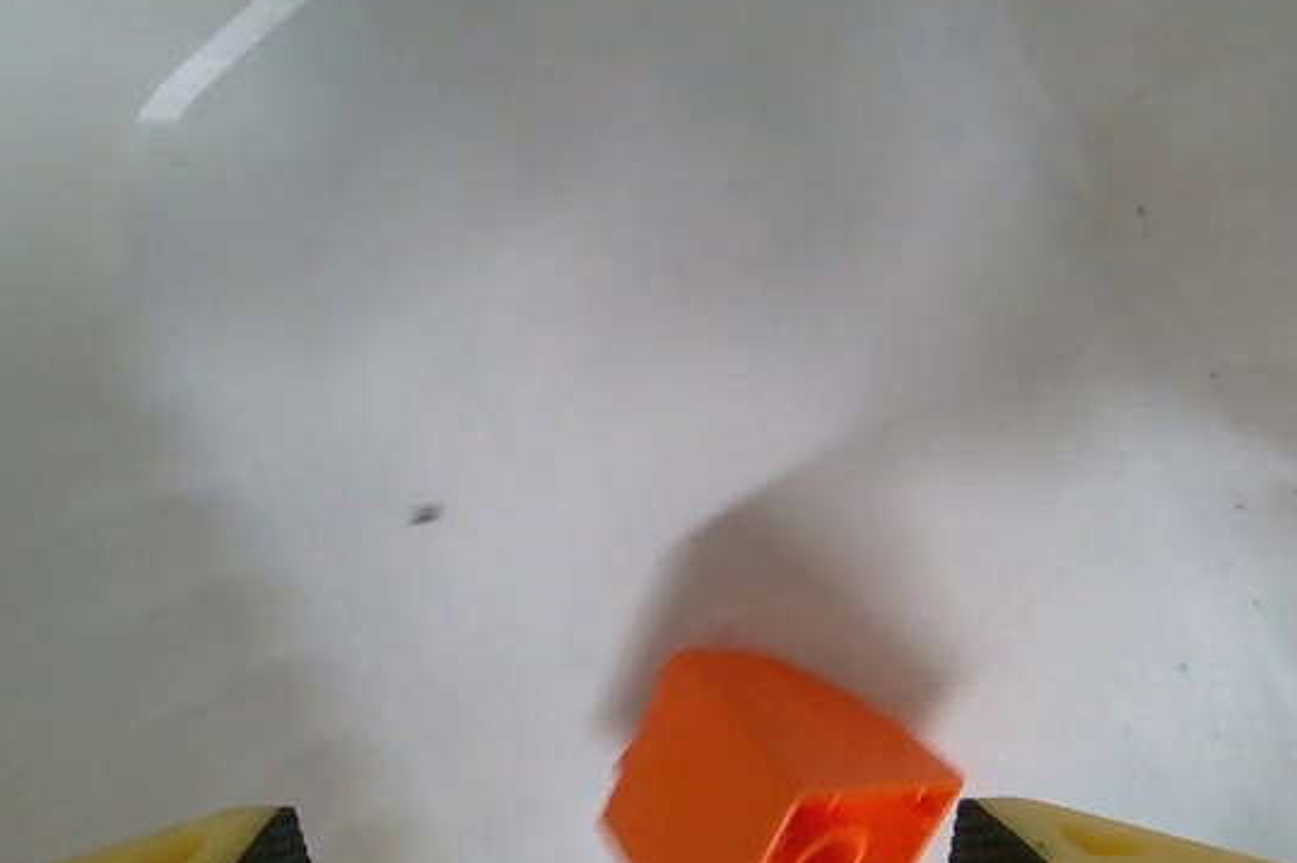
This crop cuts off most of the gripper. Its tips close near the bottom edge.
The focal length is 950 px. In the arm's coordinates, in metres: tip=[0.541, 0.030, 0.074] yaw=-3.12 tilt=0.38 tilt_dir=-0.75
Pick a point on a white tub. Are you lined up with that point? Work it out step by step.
White tub: pixel (567, 273)
Where the gripper would land: (693, 719)
Error right in the picture ≈ -0.021 m
Error up in the picture ≈ 0.058 m
Picture right, in the arm's axes = (cos(yaw), sin(yaw)) = (cos(-3.12), sin(-3.12)) = (-1.000, -0.022)
Picture up, in the arm's axes = (-sin(yaw), cos(yaw)) = (0.022, -1.000)
Move = error right · picture right + error up · picture up = -0.021 · (-1.000, -0.022) + 0.058 · (0.022, -1.000) = (0.022, -0.058) m
Target = tip + move = (0.541, 0.030) + (0.022, -0.058) = (0.563, -0.028) m
Distance to move = √(0.022² + (-0.058)²) = 0.062 m
Lined up (within 0.02 m)? 0.062 ≥ 0.02, so no
